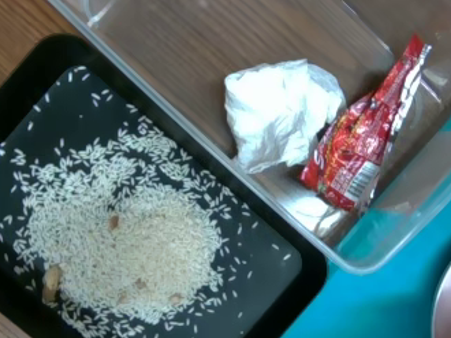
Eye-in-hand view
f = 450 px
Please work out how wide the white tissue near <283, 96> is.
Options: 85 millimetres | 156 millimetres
85 millimetres
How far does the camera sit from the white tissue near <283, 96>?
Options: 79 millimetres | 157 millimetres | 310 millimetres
310 millimetres
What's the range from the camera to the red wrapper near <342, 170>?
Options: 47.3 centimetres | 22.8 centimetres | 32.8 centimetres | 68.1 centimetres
32.8 centimetres
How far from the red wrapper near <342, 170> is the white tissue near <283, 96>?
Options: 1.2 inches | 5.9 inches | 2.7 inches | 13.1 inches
2.7 inches
